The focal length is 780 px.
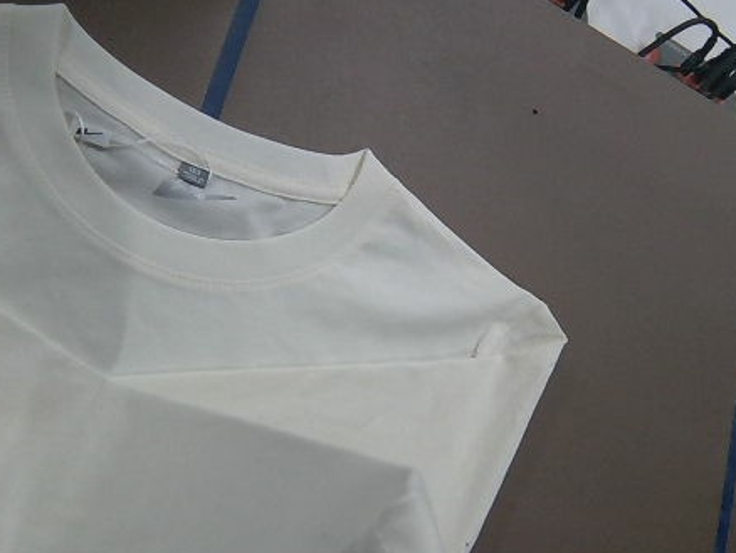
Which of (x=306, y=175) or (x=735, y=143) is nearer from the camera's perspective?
(x=306, y=175)

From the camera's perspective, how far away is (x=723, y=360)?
45.1 centimetres

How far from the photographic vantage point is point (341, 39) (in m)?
0.375

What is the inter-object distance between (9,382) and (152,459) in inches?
2.29

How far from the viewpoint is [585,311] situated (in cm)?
41.1

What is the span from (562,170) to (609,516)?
183 mm

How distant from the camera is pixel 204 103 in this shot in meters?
0.338

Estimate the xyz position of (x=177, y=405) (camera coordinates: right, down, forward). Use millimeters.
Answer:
(-75, 51, 306)

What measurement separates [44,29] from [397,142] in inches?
6.20

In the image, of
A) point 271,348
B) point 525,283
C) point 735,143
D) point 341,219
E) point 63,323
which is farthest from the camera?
point 735,143

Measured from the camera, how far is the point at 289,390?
0.330 meters

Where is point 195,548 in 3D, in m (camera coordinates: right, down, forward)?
(-0.065, 0.103, 0.291)

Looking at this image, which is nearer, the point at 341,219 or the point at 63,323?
the point at 63,323

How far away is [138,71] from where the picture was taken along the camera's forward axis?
0.328m

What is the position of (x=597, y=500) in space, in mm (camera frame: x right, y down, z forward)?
(117, 114, 392)

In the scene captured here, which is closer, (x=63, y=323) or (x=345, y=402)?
(x=63, y=323)

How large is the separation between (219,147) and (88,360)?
0.344 ft

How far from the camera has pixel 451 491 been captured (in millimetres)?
356

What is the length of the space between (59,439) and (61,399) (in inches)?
0.58

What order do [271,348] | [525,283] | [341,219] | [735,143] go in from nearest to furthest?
[271,348] → [341,219] → [525,283] → [735,143]

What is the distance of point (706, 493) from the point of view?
1.398ft

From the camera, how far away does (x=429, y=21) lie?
0.399 metres

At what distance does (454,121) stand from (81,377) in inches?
8.45
